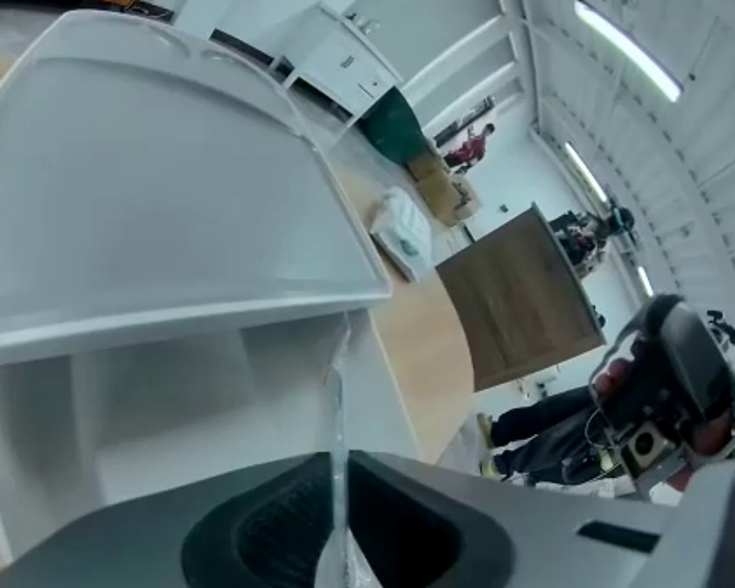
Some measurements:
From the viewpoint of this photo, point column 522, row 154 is 446.6 cm away.
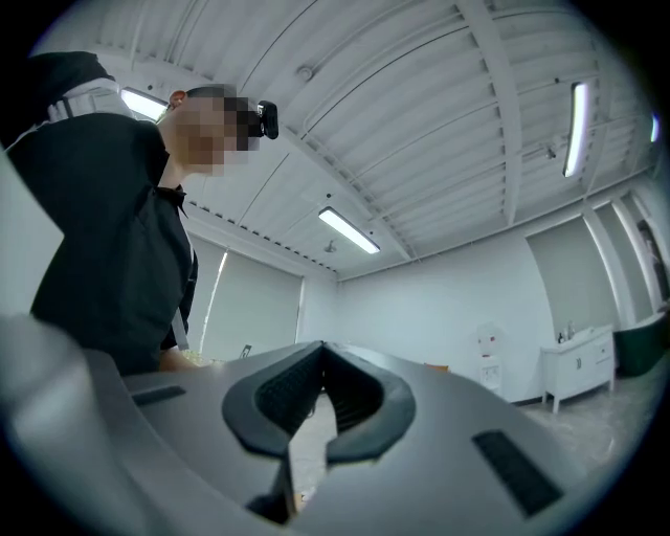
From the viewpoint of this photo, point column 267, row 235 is 284.1 cm away.
